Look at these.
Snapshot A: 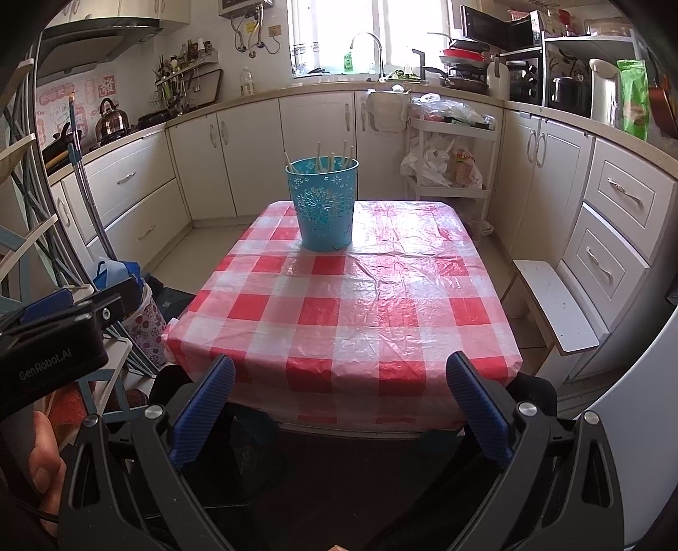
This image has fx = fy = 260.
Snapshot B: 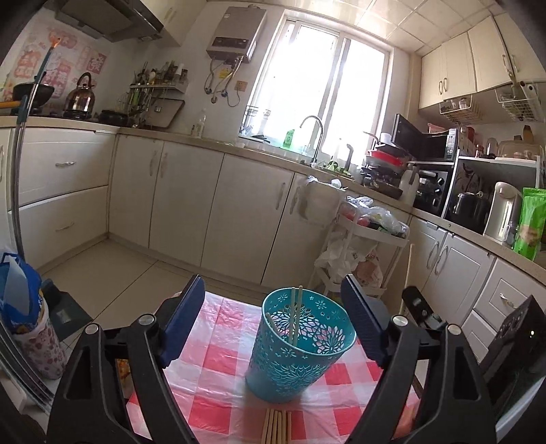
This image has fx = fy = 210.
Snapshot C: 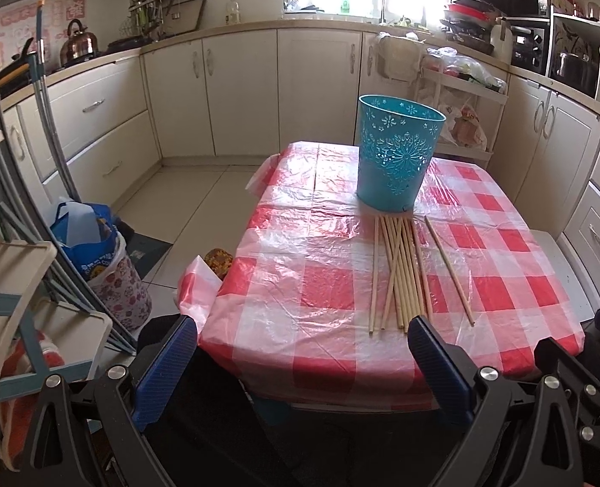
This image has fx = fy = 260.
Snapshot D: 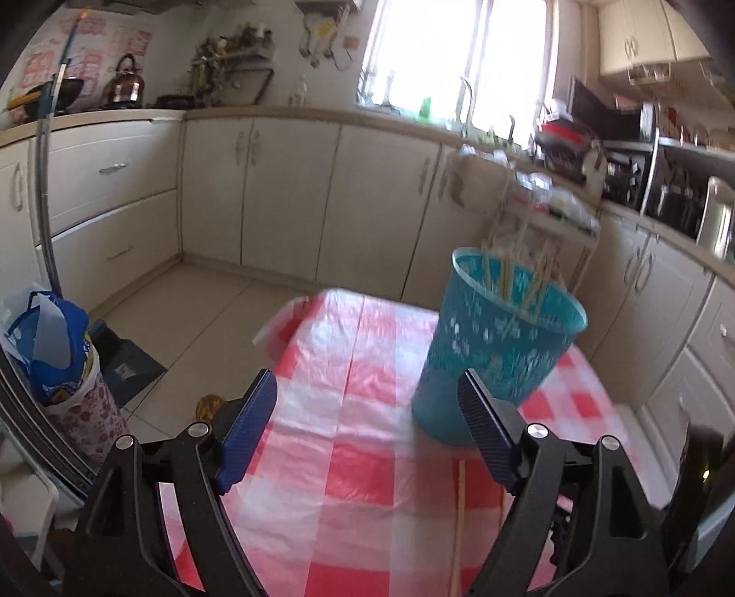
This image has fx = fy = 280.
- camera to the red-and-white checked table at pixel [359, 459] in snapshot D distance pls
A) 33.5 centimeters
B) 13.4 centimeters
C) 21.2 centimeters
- C
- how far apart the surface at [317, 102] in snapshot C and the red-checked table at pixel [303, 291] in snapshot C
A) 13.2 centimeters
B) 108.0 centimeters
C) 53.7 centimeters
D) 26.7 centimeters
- B
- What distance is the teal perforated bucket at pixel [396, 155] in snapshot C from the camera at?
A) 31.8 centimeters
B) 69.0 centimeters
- A
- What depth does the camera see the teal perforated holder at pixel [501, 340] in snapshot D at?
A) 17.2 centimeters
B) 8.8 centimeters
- A
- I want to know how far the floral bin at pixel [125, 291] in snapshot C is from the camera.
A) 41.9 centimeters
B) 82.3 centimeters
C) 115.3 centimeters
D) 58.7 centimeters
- D
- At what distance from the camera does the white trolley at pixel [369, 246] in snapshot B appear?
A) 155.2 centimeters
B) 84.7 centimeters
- B
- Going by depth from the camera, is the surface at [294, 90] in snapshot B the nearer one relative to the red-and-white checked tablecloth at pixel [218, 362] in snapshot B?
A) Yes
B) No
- B
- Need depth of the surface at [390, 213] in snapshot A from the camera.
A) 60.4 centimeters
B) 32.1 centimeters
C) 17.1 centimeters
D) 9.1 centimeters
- A
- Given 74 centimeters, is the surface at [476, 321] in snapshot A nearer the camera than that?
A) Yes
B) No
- A
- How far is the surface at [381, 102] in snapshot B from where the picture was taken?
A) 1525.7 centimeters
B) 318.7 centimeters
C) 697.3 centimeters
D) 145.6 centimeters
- D
